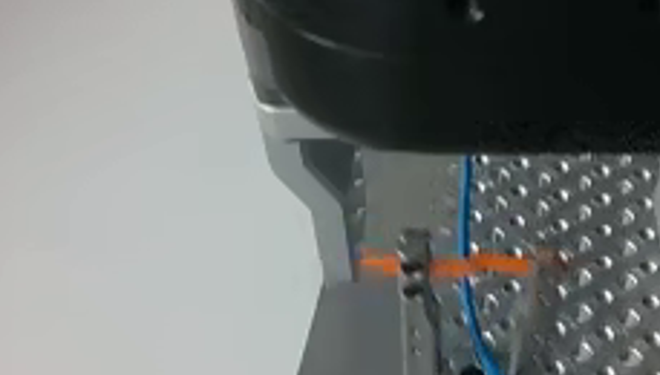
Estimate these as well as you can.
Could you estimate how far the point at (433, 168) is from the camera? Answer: ~430 mm
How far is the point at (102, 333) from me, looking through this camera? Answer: ~1135 mm
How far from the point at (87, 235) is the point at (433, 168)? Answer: ~927 mm
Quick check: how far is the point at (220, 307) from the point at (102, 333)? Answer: ~145 mm
